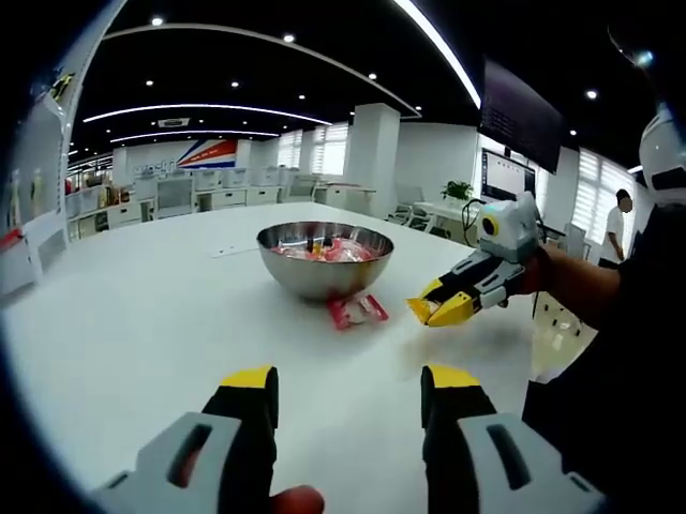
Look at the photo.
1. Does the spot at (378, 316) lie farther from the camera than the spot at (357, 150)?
no
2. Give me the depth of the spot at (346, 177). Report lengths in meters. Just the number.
4.51
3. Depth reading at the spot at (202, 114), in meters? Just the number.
4.02
